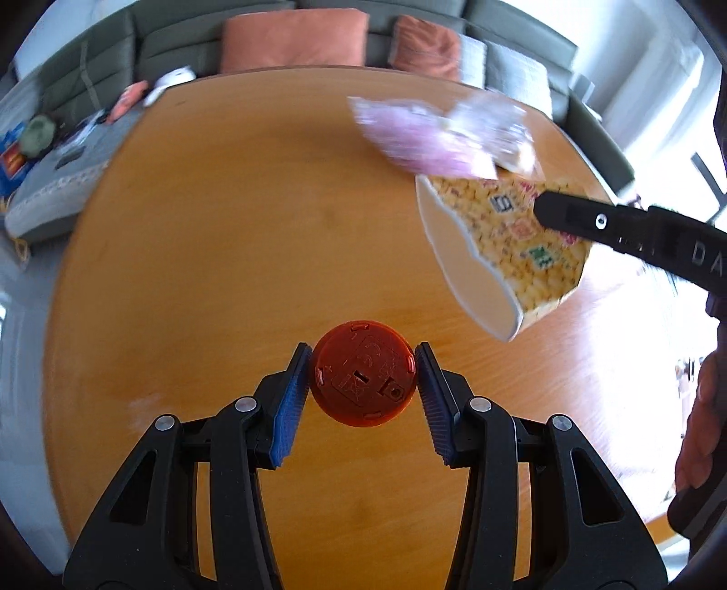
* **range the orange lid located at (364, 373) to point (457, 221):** 3.0 in
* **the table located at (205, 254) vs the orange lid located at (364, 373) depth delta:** 3.6 in
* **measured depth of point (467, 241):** 4.4 in
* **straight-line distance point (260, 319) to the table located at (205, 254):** 2.8 in
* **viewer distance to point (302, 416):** 6.0 in
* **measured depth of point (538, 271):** 4.1 in
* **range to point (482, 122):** 7.9 in
